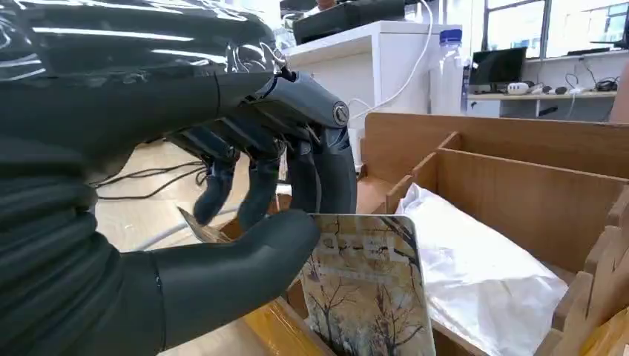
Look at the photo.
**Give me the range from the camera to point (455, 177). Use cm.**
The camera is 19.4 cm from point (455, 177).

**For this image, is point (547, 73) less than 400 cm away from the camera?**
yes

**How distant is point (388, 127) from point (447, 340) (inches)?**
The distance is about 7.2 in.

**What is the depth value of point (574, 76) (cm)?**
Estimated at 174.9 cm.

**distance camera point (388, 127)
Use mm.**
Estimated at 263 mm.

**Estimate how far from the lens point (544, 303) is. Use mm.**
Point (544, 303) sits about 116 mm away.

